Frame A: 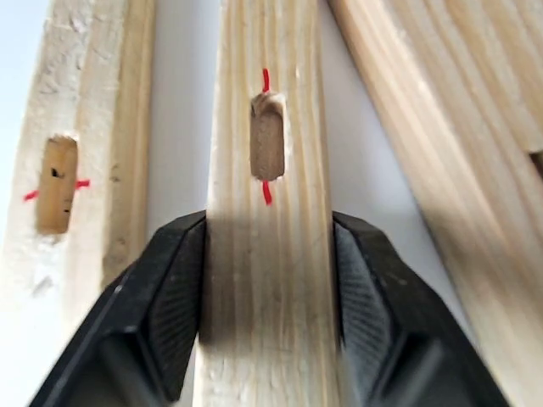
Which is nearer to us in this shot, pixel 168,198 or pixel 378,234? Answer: pixel 378,234
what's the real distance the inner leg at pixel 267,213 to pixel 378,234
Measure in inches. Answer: 1.3 inches
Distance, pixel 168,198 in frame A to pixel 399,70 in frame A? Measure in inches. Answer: 4.0 inches
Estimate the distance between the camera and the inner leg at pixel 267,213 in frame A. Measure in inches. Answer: 3.3 inches
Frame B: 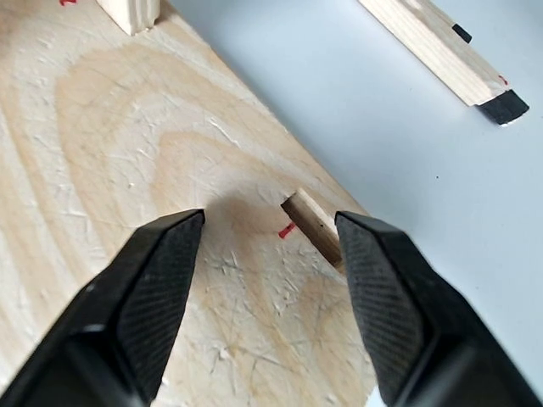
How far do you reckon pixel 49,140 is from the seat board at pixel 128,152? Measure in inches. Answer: 1.2 inches
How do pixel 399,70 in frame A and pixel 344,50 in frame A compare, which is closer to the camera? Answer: pixel 399,70 in frame A
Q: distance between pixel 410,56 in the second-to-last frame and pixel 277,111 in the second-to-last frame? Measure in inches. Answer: 1.9 inches
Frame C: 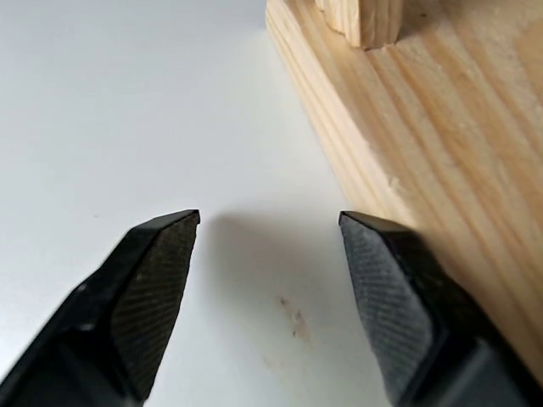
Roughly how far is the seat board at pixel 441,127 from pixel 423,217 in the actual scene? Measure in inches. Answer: 1.4 inches
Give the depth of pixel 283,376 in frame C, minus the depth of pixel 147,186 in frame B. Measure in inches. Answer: -0.9 inches
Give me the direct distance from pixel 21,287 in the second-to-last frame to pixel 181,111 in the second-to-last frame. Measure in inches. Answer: 3.6 inches
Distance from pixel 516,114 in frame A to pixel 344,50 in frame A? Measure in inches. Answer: 3.1 inches
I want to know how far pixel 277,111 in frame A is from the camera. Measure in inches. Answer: 3.9 inches
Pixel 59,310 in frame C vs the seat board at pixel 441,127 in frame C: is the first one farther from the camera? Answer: no
